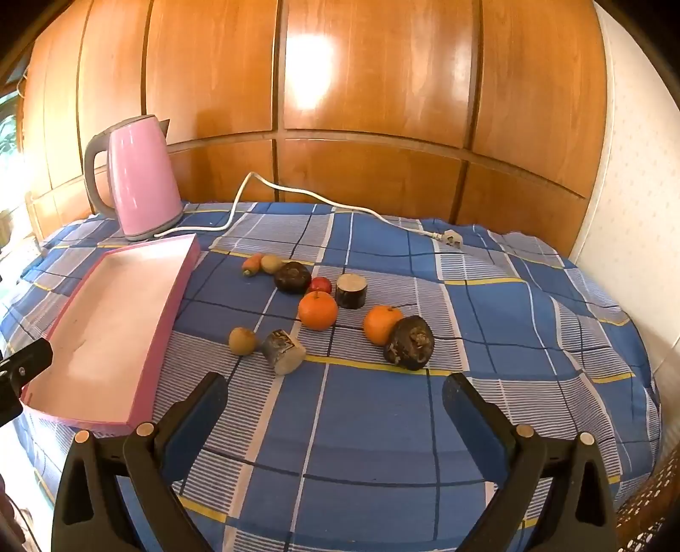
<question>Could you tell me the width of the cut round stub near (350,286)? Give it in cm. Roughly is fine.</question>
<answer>Something like 3 cm.</answer>
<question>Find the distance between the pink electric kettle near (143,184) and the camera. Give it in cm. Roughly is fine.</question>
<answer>34 cm from the camera.</answer>
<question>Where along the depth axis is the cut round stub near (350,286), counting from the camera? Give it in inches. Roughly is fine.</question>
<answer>Maybe 11 in.</answer>
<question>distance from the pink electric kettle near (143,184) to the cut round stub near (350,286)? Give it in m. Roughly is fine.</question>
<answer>The distance is about 0.41 m.</answer>
